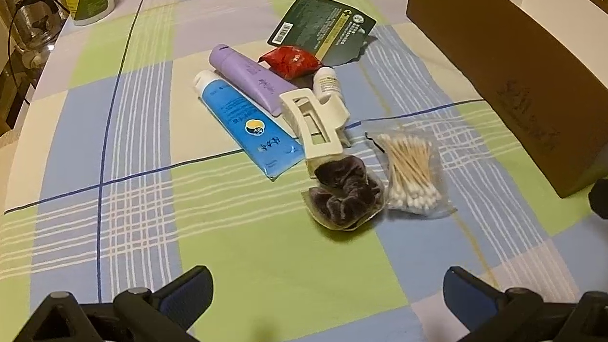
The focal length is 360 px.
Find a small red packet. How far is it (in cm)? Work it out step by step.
Position in the image: (288, 61)
Endpoints: (280, 76), (299, 47)
Apparent span = sqrt((299 - 280)^2 + (76 - 47)^2) = 35 px
Actual span: about 3.7 cm
Distance = focal length * actual span / apparent span = 360 * 3.7 / 35 = 38.1 cm
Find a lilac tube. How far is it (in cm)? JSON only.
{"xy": [261, 85], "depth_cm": 35.3}
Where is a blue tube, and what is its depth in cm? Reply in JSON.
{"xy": [267, 144], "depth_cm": 31.5}
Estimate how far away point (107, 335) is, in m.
0.074
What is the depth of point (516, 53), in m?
0.309
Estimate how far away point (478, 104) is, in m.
0.375
